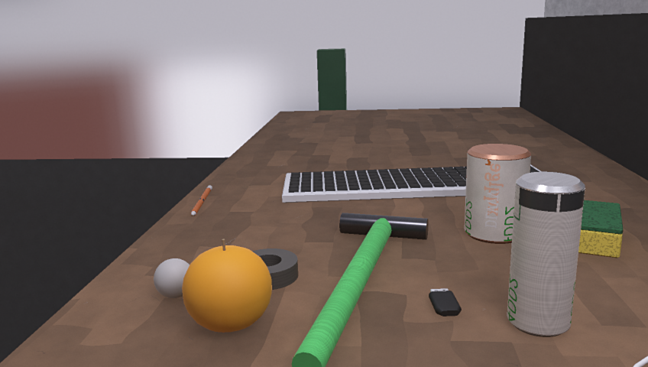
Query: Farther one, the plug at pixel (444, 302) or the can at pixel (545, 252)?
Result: plug
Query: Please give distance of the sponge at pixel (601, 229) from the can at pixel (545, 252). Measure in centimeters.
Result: 21.4
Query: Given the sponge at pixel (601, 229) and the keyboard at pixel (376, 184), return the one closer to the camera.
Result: sponge
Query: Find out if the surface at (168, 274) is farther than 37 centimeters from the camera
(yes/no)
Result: Yes
